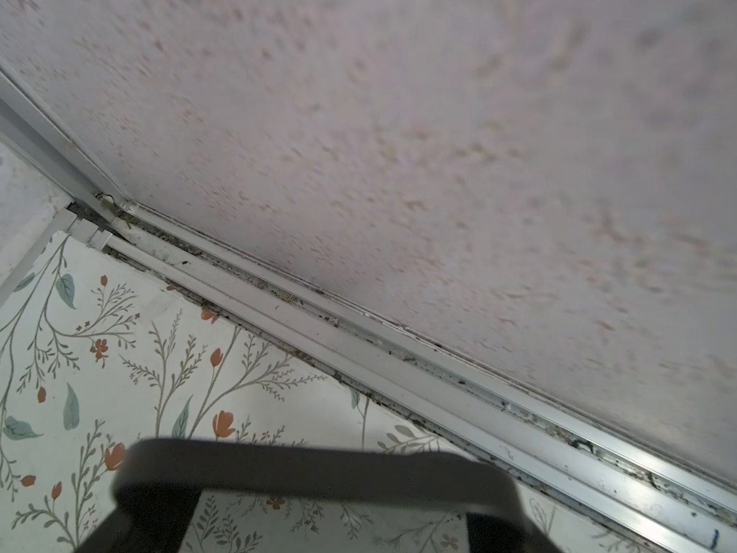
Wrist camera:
Report the depth value at the point at 711,382. [cm] Answer in JSON. Answer: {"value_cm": 17.4}
Tell me the distance from the viewpoint to the point at 128,460. [cm] Answer in JSON. Answer: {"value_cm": 5.5}
Could you estimate how far the point at 23,165 is from the camera? [cm] Answer in JSON. Answer: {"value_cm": 27.7}
If I'm looking through this camera, how far away is the point at 556,265? [cm] Answer in JSON. Answer: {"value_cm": 15.3}
If I'm looking through this camera, how far away is the point at 664,191? [cm] Answer in JSON. Answer: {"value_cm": 10.8}
Give the depth of the point at 541,471 relative to the camera. [cm] Answer in JSON. Answer: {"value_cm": 23.0}
So is the point at 90,403 further from the camera than 9 centimetres, would you say? Answer in JSON. Answer: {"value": true}
